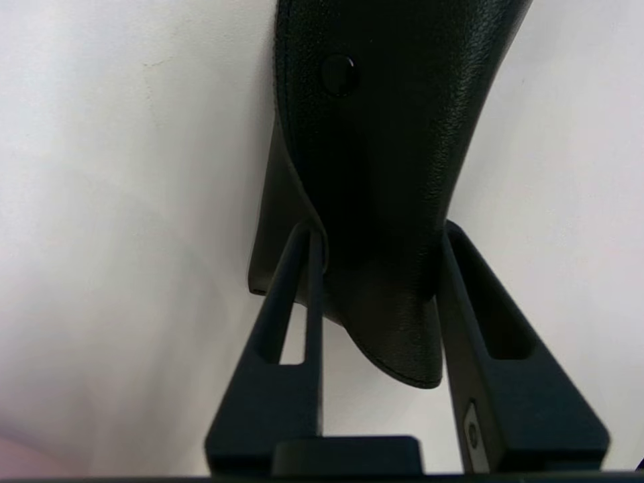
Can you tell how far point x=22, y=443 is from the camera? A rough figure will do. About 17 cm
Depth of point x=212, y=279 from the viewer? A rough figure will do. About 16 cm
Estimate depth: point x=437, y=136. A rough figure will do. About 10 cm
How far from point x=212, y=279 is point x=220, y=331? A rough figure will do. About 2 cm
